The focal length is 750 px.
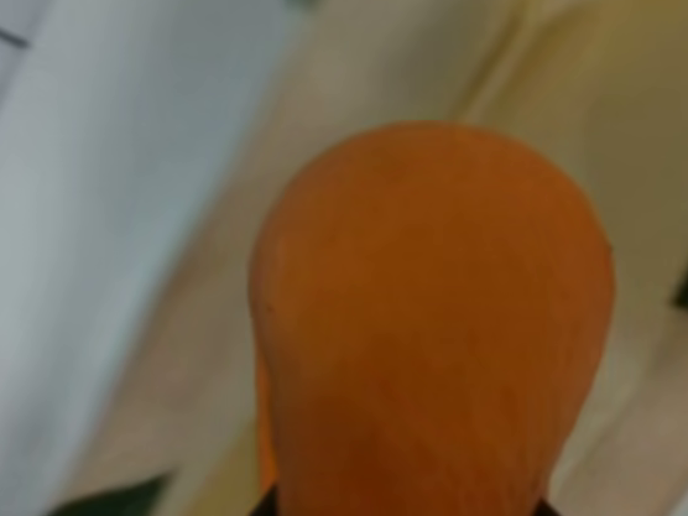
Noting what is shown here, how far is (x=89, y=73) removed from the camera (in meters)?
0.252

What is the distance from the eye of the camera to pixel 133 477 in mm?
105

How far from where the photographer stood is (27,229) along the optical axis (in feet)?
0.880

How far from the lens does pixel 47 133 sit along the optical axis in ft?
0.851

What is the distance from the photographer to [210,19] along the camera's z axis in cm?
23.9

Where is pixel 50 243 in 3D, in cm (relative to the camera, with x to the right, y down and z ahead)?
(-10.2, -0.5, 26.8)

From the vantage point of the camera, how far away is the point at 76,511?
0.297 ft

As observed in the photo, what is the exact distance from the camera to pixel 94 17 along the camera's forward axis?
248mm

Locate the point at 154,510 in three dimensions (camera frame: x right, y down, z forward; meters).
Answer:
(-0.028, 0.037, 0.112)

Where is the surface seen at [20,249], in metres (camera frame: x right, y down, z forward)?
(-0.113, -0.003, 0.271)

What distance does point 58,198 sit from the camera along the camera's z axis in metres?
0.263

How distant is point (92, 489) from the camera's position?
0.096 meters
